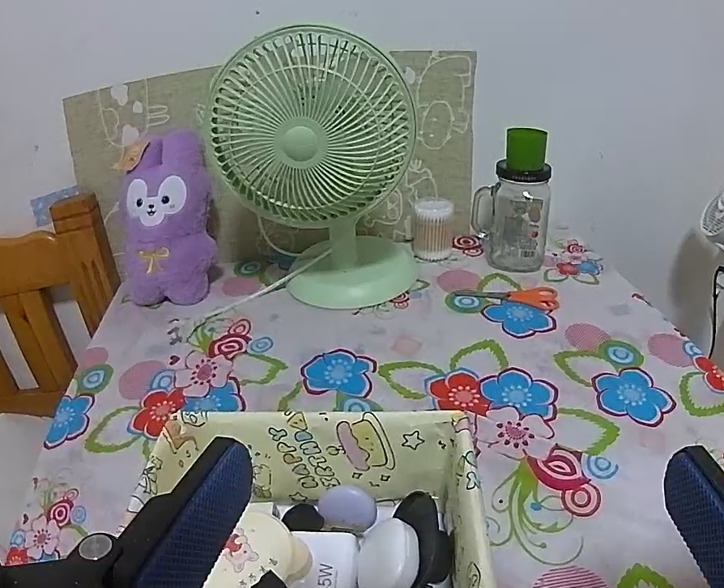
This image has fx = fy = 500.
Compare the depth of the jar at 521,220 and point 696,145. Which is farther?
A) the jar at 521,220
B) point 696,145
B)
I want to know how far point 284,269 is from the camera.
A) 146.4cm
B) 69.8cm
B)
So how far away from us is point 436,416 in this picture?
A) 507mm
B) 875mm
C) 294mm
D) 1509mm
C)
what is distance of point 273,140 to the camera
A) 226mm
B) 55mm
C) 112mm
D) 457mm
D)
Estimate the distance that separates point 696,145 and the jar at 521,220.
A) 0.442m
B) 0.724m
A)
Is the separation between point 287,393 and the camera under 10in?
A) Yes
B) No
B)
